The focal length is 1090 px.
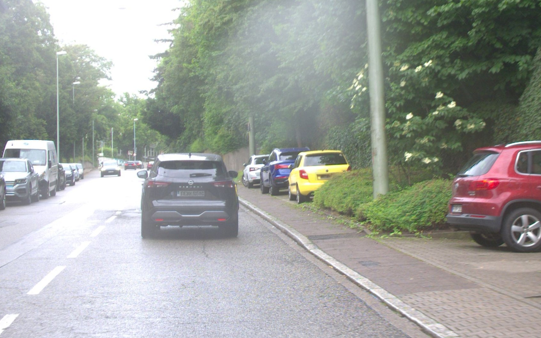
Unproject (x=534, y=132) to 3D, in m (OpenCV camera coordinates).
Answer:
(4.87, -0.67, 20.16)

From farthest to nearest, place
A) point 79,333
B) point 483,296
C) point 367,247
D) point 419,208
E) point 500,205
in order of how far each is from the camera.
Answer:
point 419,208 → point 367,247 → point 500,205 → point 483,296 → point 79,333

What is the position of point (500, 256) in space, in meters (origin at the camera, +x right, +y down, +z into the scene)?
(3.44, 1.30, 16.38)

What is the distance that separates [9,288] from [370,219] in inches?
368

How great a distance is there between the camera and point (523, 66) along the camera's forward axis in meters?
20.2

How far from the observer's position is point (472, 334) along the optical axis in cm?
943

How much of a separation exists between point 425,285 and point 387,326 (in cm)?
263

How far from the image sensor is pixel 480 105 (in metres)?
24.4

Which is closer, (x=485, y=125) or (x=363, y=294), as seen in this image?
(x=363, y=294)

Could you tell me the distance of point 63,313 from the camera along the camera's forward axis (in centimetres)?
1086

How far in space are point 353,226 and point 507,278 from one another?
837cm

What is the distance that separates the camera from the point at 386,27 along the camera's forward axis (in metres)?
21.2

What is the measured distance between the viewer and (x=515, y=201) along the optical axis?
53.1 feet

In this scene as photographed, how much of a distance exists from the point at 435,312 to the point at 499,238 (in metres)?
6.55

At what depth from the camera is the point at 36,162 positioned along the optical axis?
40345 millimetres

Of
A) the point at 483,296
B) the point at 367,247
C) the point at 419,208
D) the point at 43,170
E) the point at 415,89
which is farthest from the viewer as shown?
the point at 43,170

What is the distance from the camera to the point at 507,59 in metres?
20.8

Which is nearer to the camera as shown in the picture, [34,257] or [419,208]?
[34,257]

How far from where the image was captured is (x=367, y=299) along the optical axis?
1224 centimetres

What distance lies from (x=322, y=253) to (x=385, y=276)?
3745 mm

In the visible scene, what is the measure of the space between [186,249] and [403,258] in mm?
4563

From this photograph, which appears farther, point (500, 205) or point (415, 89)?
point (415, 89)

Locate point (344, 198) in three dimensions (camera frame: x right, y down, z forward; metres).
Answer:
(1.63, 0.64, 23.88)
